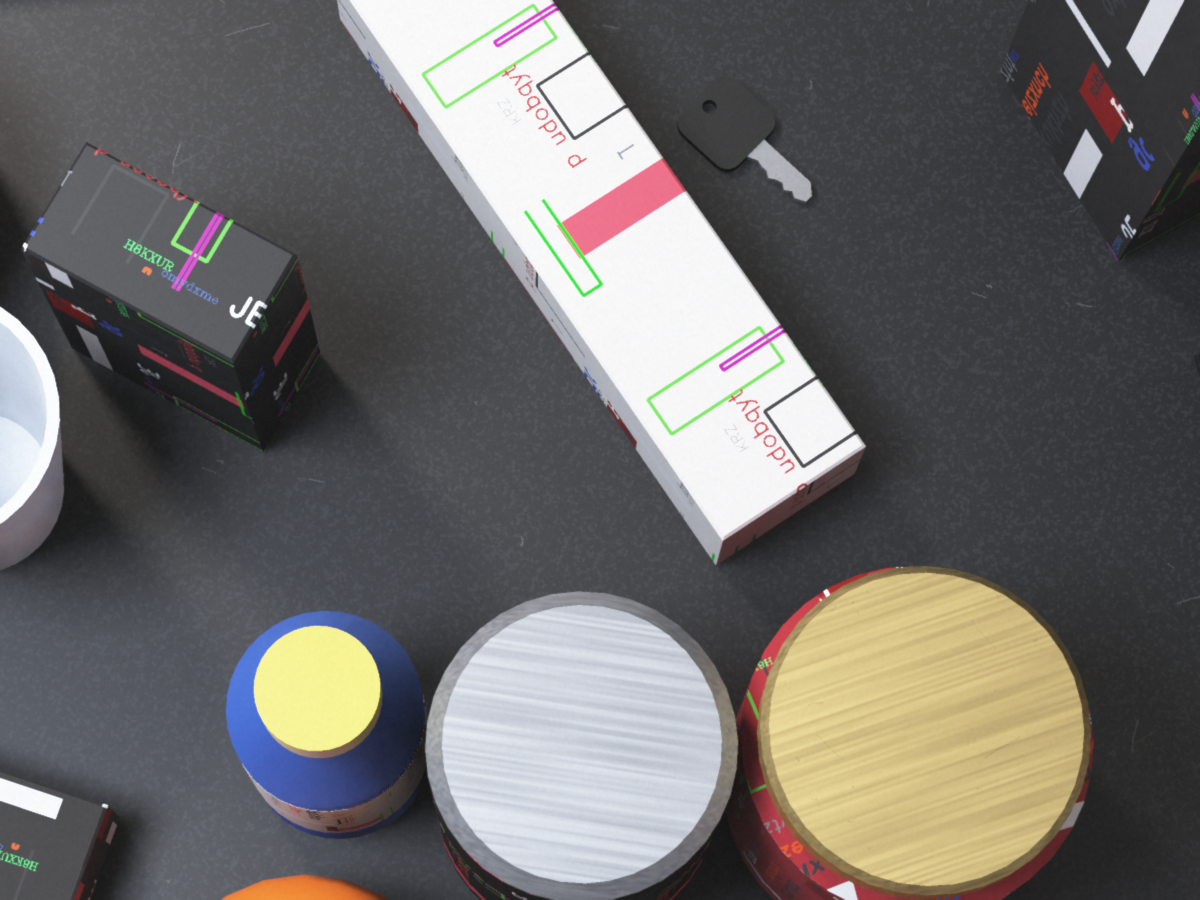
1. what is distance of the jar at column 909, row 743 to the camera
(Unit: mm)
819
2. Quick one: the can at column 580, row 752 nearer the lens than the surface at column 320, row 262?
Yes.
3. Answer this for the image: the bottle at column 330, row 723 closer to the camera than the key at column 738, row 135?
Yes.
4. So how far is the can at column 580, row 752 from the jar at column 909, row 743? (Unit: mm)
78
